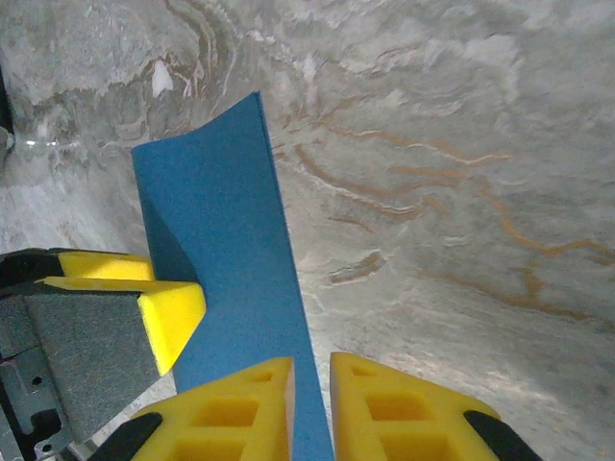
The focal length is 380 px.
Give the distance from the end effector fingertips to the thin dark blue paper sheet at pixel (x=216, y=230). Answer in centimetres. 9.8
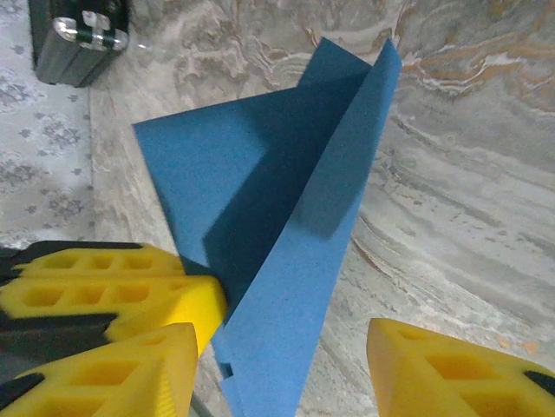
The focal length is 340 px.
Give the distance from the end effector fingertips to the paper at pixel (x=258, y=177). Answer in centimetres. 4.8
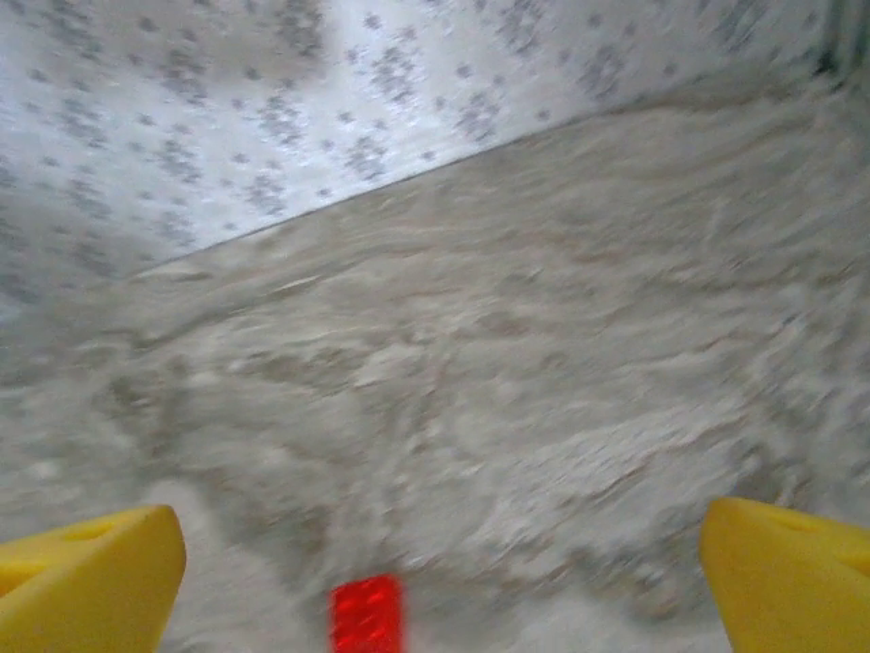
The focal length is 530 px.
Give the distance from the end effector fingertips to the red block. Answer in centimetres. 19.4
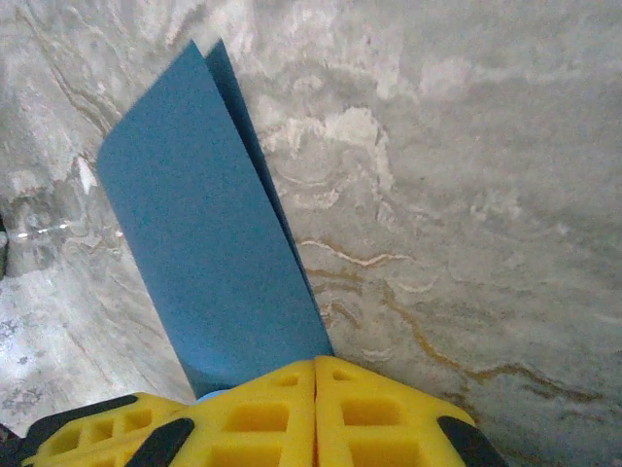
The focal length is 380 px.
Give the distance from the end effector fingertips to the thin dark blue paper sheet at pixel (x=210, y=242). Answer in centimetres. 5.0
